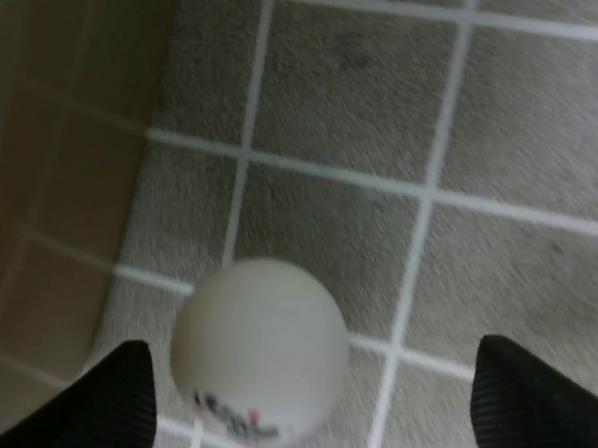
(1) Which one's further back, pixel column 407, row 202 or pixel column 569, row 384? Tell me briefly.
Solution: Pixel column 407, row 202 lies farther out.
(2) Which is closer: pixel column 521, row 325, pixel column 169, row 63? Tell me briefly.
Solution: pixel column 521, row 325
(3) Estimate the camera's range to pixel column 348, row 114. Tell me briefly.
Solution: I'd say 146 millimeters.
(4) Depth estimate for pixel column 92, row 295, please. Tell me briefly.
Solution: That's 154 millimeters.
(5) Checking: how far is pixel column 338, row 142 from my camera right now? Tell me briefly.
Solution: 148 millimeters.
